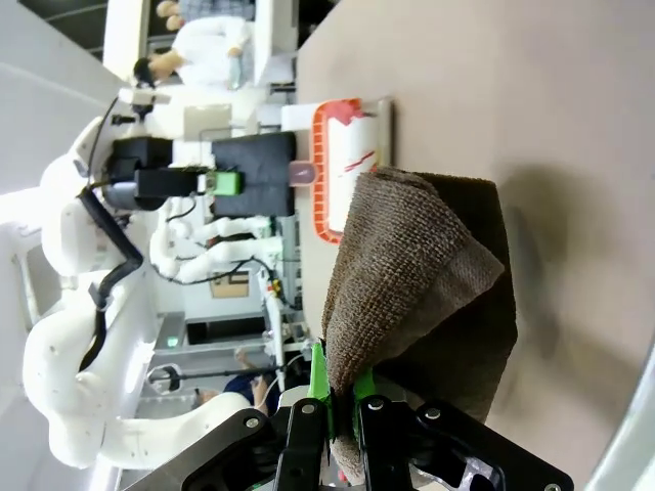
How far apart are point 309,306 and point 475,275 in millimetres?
691

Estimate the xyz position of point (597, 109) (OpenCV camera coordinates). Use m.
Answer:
(0.117, -0.062, 0.123)

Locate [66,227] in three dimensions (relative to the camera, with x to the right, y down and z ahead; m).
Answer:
(-0.314, -0.030, 0.373)

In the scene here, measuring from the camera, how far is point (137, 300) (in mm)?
4798

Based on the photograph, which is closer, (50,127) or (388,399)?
(388,399)

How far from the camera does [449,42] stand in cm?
22.4

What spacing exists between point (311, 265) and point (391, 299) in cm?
63.6

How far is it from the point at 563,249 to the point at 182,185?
34.1 cm

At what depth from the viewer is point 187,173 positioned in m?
0.361

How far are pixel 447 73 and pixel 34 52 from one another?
10.570ft

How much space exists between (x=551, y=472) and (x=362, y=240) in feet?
0.305

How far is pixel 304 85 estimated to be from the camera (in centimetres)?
67.3

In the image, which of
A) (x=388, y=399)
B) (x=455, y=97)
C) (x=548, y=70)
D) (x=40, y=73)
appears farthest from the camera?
(x=40, y=73)

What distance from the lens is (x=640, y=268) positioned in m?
0.112

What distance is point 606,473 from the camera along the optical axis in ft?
0.311

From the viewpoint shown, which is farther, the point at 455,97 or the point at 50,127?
the point at 50,127

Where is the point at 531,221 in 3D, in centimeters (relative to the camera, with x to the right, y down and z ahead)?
(10.7, -1.6, 17.6)

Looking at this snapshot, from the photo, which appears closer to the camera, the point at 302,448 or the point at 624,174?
the point at 302,448

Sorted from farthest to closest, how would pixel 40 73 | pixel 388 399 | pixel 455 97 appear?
pixel 40 73 → pixel 455 97 → pixel 388 399

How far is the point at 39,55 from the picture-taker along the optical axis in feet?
6.598

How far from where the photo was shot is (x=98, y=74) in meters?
3.413

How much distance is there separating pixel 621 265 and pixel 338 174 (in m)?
0.250

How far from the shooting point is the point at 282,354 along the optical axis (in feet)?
7.490
